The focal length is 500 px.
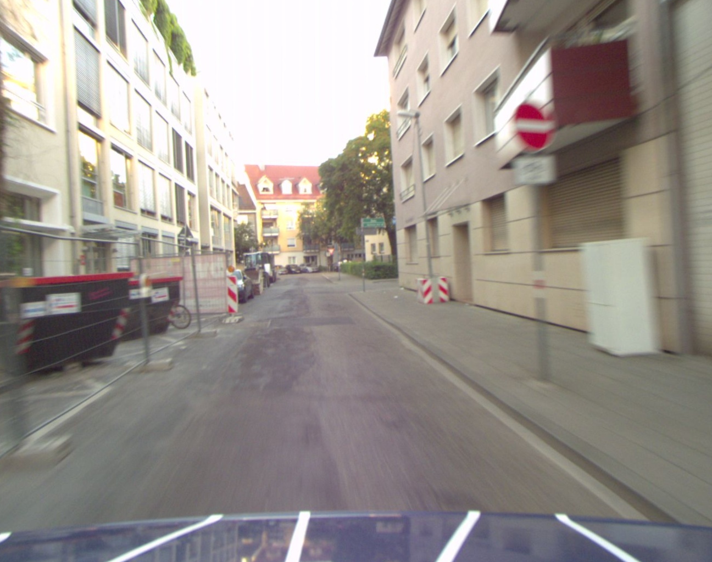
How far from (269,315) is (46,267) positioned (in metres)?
6.68

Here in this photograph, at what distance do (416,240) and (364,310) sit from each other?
5.85 metres

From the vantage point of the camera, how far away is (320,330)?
11862 mm

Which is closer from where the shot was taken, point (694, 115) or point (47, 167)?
point (694, 115)

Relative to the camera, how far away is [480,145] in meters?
12.8

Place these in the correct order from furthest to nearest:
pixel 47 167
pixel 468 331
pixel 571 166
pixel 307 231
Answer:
1. pixel 307 231
2. pixel 47 167
3. pixel 468 331
4. pixel 571 166

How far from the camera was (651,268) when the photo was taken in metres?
6.80

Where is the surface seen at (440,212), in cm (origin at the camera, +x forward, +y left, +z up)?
(1664, -264, 224)

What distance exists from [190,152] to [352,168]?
15.0 m

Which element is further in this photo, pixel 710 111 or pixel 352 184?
pixel 352 184

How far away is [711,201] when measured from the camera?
19.9 ft

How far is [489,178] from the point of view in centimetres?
1220

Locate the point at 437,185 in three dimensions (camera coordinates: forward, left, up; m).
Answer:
(16.75, -2.57, 3.17)

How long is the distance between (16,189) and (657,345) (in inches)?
537

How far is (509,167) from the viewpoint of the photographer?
371 inches

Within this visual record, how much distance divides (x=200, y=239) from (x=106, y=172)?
619 inches

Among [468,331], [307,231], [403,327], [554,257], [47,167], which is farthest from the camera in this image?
[307,231]

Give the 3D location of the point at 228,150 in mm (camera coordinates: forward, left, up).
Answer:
(48040, 12831, 12980)

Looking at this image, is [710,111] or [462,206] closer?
[710,111]

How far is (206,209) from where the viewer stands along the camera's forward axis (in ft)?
122

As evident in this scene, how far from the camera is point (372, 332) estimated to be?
11.7 m

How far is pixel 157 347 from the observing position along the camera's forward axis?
35.1ft

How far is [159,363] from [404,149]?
15.8 m
